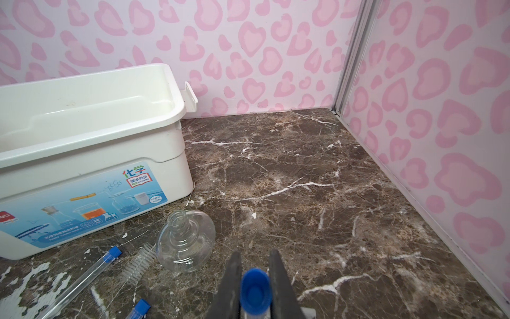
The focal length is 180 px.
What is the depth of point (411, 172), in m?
0.408
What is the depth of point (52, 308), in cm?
22.9
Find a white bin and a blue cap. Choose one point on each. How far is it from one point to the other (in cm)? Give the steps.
White bin: at (93, 142), depth ≈ 19.5 cm
Blue cap: at (255, 286), depth ≈ 7.6 cm
Gap across the image ≈ 18.9 cm
Depth gap = 19.5 - 7.6 = 11.9 cm
Straight-line distance = √(gap across the image² + depth gap²) = √(18.9² + 11.9²) = 22.3 cm
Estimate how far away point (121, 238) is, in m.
0.292
